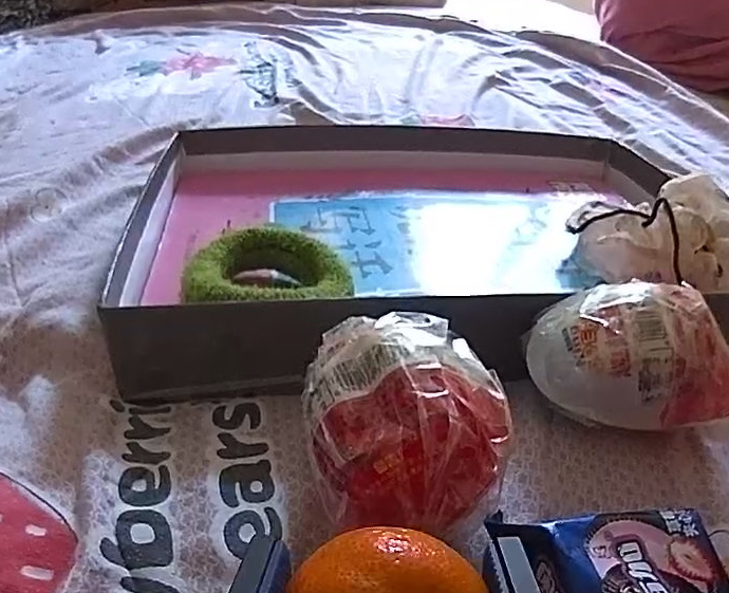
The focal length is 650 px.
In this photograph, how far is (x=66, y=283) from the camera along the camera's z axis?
282 millimetres

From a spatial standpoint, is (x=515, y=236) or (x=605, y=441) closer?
(x=605, y=441)

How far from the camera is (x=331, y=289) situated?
251 millimetres

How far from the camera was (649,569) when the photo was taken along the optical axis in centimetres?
14.3

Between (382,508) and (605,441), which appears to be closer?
(382,508)

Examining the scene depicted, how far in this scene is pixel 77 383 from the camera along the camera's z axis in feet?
0.75

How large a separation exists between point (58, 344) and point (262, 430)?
10.2 cm

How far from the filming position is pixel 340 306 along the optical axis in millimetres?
219

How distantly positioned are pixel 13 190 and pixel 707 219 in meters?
0.40

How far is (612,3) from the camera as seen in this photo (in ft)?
3.06

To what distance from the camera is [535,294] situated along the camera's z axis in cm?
22.5

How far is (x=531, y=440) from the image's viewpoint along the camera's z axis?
8.05 inches

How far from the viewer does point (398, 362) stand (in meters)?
0.16

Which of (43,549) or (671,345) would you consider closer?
(43,549)

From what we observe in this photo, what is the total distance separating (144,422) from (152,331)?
31mm

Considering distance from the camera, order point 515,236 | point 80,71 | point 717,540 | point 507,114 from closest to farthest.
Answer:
point 717,540 < point 515,236 < point 507,114 < point 80,71

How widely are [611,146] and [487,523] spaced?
35.7 centimetres

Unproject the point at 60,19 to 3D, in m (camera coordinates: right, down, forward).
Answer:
(-0.625, -0.591, 1.166)

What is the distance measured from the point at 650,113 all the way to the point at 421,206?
0.41 m

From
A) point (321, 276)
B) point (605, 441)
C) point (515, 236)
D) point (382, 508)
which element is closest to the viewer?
point (382, 508)

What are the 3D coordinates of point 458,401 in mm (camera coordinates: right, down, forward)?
(22, 25, 152)

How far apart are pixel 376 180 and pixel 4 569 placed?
12.48 inches

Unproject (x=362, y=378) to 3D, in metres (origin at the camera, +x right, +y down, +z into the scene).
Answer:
(0.000, 0.020, 0.162)
